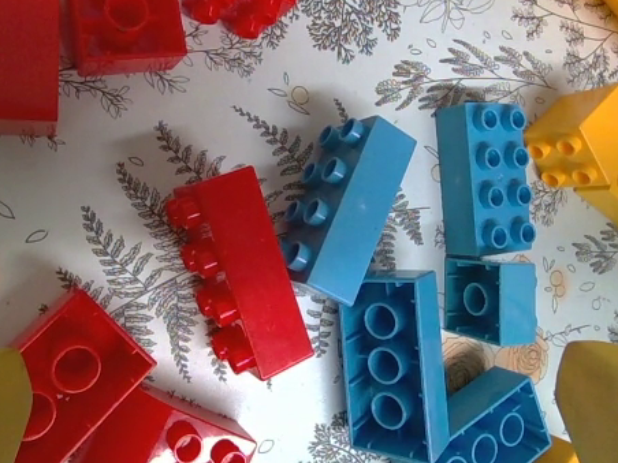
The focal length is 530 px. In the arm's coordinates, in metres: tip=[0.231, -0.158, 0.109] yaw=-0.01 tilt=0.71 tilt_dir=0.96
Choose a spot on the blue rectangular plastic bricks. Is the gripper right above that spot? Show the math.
Blue rectangular plastic bricks: pixel (353, 201)
Spot straight below the gripper: (166, 306)
Error right in the image ~ 0.055 m
Error up in the image ~ 0.035 m
Image right, in the arm's axes = (cos(yaw), sin(yaw)) = (cos(-0.01), sin(-0.01)) = (1.000, -0.010)
Image up, in the arm's axes = (-sin(yaw), cos(yaw)) = (0.010, 1.000)
Move = error right * image right + error up * image up = 0.055 * (1.000, -0.010) + 0.035 * (0.010, 1.000) = (0.055, 0.034) m
New position = tip + move = (0.231, -0.158) + (0.055, 0.034) = (0.286, -0.124) m
Distance to move = sqrt(0.055**2 + 0.034**2) = 0.065 m
Lined up (within 0.02 m)? 0.065 >= 0.02, so no
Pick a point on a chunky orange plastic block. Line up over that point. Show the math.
Chunky orange plastic block: pixel (613, 155)
Spot straight below the gripper: (166, 306)
Error right in the image ~ 0.191 m
Error up in the image ~ 0.058 m
Image right, in the arm's axes = (cos(yaw), sin(yaw)) = (cos(-0.01), sin(-0.01)) = (1.000, -0.010)
Image up, in the arm's axes = (-sin(yaw), cos(yaw)) = (0.010, 1.000)
Move = error right * image right + error up * image up = 0.191 * (1.000, -0.010) + 0.058 * (0.010, 1.000) = (0.192, 0.056) m
New position = tip + move = (0.231, -0.158) + (0.192, 0.056) = (0.423, -0.102) m
Distance to move = sqrt(0.192**2 + 0.056**2) = 0.200 m
Lined up before moving (within 0.02 m)? 0.200 >= 0.02, so no
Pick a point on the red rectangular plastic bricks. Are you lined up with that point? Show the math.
Red rectangular plastic bricks: pixel (237, 269)
Spot straight below the gripper: (166, 306)
Error right in the image ~ 0.014 m
Error up in the image ~ 0.013 m
Image right, in the arm's axes = (cos(yaw), sin(yaw)) = (cos(-0.01), sin(-0.01)) = (1.000, -0.010)
Image up, in the arm's axes = (-sin(yaw), cos(yaw)) = (0.010, 1.000)
Move = error right * image right + error up * image up = 0.014 * (1.000, -0.010) + 0.013 * (0.010, 1.000) = (0.014, 0.013) m
New position = tip + move = (0.231, -0.158) + (0.014, 0.013) = (0.245, -0.145) m
Distance to move = sqrt(0.014**2 + 0.013**2) = 0.019 m
Lined up (within 0.02 m)? 0.019 < 0.02, so yes
